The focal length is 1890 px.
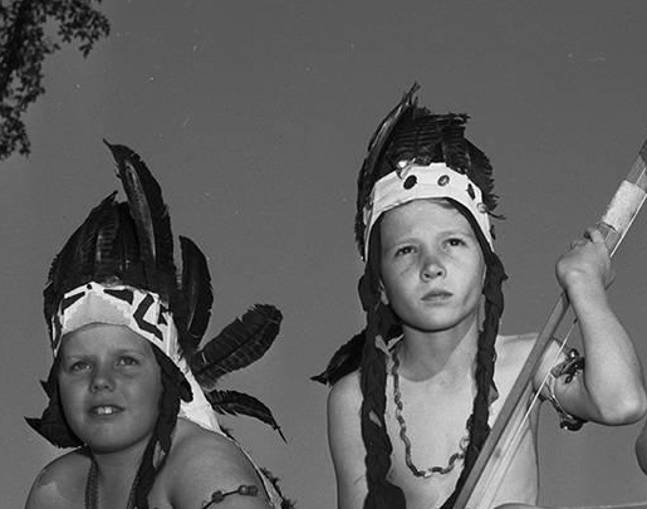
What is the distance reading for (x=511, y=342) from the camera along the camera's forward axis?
4.01 metres

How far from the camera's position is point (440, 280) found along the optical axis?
154 inches

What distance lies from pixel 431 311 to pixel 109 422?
2.36 ft

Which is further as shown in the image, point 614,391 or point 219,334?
point 219,334

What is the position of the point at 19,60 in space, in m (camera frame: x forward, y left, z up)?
(5.66, 0.90, 0.57)

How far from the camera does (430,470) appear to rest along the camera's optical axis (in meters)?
3.86

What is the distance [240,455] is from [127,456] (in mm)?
257

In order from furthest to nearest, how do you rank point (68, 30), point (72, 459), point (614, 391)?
point (68, 30)
point (72, 459)
point (614, 391)

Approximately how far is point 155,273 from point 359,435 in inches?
24.2

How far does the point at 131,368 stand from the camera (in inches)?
160

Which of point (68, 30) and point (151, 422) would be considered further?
point (68, 30)

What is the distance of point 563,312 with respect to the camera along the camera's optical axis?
3.59 meters

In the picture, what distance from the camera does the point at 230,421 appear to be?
5515 mm

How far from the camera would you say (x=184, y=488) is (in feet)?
12.7

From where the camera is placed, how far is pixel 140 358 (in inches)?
161

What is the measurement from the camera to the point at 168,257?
14.1ft

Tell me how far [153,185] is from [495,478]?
1096 millimetres

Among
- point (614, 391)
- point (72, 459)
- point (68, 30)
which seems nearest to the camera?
point (614, 391)

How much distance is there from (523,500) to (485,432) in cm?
20

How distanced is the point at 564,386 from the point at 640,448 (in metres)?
0.26

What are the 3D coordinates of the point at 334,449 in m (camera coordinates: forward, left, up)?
(4.05, -0.02, -0.42)

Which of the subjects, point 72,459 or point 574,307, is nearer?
point 574,307

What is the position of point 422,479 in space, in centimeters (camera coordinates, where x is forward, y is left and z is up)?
(387, -20, -46)
